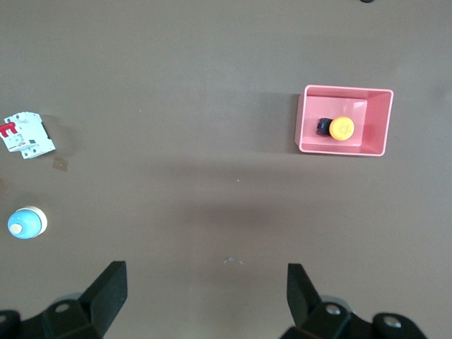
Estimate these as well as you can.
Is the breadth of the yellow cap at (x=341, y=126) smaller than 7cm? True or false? True.
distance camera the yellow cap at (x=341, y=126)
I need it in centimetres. 44cm.
